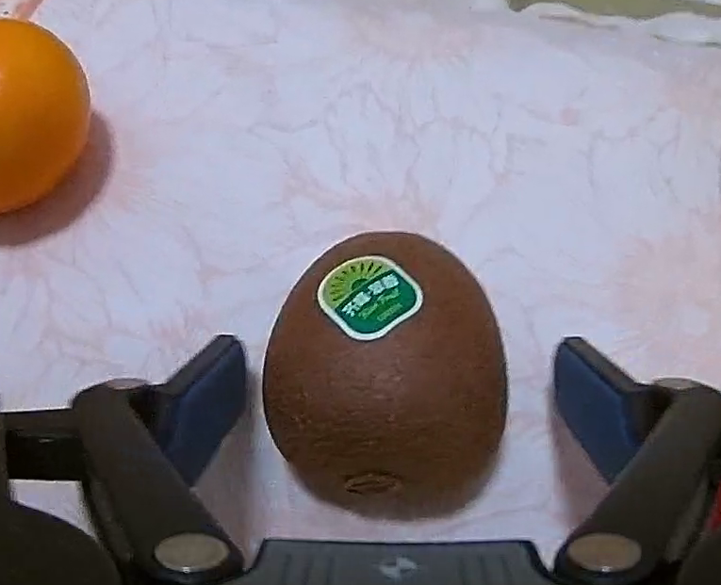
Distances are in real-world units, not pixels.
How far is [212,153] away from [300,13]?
7.1 centimetres

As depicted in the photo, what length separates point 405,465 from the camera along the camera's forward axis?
5.48 inches

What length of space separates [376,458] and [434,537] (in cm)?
3.3

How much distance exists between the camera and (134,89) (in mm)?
220

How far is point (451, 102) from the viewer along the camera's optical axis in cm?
22.2

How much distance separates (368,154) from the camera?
0.210 metres

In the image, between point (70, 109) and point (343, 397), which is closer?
point (343, 397)

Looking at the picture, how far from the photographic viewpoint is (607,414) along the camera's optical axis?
112mm

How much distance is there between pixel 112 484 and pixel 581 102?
201 mm

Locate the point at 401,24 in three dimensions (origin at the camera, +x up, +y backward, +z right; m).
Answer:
(0.096, -0.240, 0.014)

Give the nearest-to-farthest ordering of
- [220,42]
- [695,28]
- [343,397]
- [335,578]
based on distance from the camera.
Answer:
[335,578] → [343,397] → [220,42] → [695,28]

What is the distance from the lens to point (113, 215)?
0.644 ft

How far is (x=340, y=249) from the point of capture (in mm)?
157

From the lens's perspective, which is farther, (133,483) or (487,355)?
(487,355)

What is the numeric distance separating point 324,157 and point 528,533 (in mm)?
122

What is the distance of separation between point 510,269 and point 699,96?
0.365ft

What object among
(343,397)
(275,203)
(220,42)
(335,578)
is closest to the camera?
(335,578)

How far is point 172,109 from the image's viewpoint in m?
0.216

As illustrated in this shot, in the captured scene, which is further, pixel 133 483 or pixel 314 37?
pixel 314 37

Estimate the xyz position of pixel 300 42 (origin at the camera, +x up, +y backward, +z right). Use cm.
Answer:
(8.6, -23.3, -2.2)

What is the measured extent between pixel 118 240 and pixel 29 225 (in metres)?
0.030

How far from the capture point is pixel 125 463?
0.260 feet

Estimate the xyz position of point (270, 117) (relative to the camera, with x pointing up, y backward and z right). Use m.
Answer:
(0.055, -0.216, -0.029)
